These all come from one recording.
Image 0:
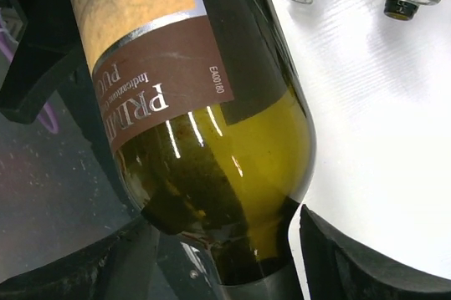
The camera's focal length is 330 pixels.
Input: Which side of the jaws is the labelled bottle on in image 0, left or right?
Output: Right.
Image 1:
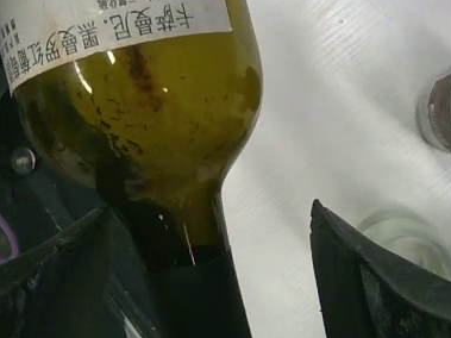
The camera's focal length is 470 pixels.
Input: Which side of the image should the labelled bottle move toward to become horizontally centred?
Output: Left.
